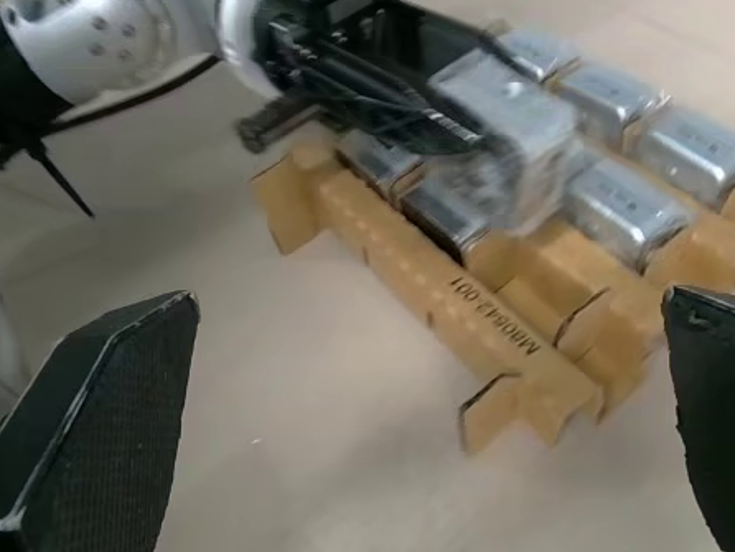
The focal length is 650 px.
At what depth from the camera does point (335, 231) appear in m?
0.32

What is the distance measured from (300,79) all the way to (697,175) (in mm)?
163

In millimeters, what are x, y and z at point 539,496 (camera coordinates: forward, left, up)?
(237, -63, -81)

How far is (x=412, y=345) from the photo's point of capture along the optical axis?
0.28m

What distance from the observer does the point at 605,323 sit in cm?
24.4

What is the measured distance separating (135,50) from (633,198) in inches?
8.54

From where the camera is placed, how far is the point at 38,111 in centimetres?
29.1

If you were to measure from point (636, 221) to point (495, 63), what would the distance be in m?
0.09

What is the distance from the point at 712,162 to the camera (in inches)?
10.16

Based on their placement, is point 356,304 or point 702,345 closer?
point 702,345

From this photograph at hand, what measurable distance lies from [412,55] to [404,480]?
161mm

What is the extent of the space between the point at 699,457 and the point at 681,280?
0.18 m

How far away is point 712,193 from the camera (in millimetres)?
257

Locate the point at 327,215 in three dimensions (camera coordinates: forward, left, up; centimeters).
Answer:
(30.9, 1.9, 2.9)

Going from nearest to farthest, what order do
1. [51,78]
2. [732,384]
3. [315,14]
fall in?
1. [732,384]
2. [315,14]
3. [51,78]

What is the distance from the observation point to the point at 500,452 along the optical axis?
25.0 cm

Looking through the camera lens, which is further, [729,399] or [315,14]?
[315,14]

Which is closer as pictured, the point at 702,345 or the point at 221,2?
the point at 702,345

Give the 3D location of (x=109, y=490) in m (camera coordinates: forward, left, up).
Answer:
(0.068, 0.027, -0.023)

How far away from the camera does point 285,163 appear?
0.29m

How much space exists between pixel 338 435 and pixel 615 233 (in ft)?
0.44

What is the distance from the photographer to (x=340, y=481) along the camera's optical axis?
25.4 centimetres

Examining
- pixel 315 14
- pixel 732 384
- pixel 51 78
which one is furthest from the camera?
pixel 51 78
